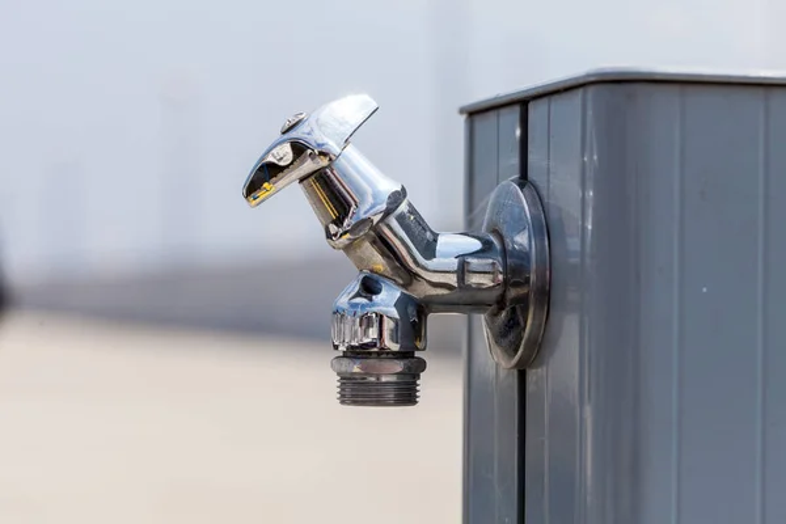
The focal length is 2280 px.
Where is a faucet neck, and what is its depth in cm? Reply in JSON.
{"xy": [351, 197], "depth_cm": 71.6}
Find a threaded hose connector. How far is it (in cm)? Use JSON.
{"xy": [377, 379], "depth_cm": 71.3}
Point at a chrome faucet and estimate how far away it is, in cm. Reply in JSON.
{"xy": [408, 257], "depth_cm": 71.9}
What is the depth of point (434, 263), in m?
0.720
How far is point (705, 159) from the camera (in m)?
0.683
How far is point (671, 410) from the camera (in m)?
0.681
